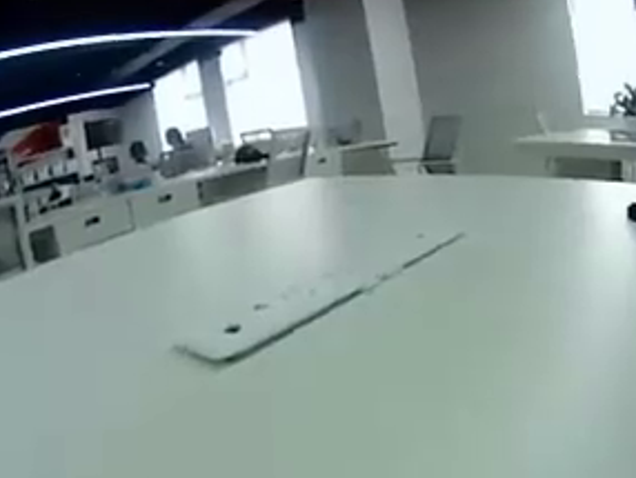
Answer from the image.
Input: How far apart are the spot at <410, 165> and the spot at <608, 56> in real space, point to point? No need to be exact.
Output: 8 feet
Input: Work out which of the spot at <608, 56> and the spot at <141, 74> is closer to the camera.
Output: The spot at <608, 56>
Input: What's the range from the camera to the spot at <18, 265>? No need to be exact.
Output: 5 feet
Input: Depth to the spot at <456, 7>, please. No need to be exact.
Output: 15 feet
